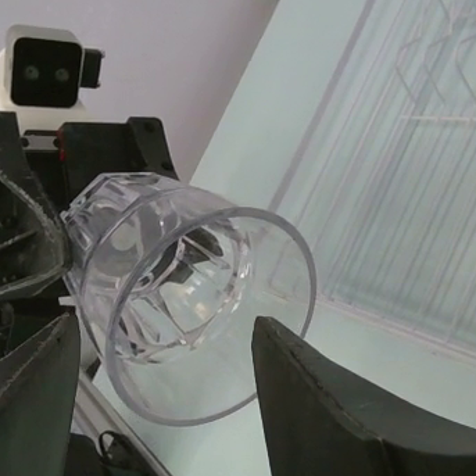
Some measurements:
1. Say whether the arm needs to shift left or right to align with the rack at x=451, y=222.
right
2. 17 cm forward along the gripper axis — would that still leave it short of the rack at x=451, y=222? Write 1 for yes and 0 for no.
1
